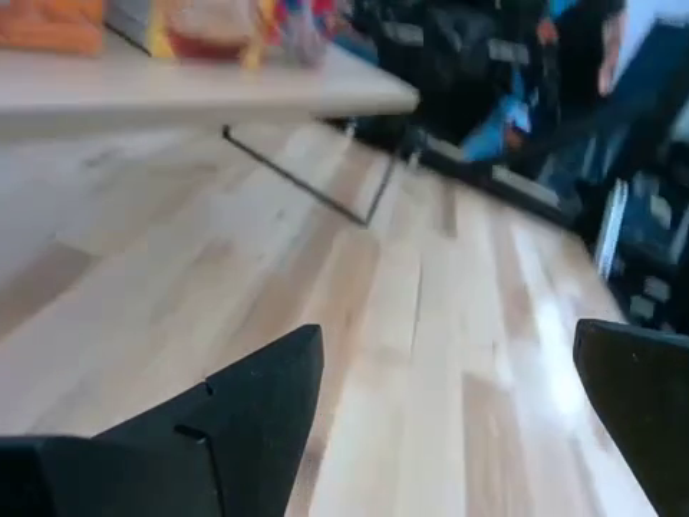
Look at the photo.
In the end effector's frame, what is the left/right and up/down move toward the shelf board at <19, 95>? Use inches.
5.2 in to the left / 2.2 in up

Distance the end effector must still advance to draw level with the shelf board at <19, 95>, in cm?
5.8 cm

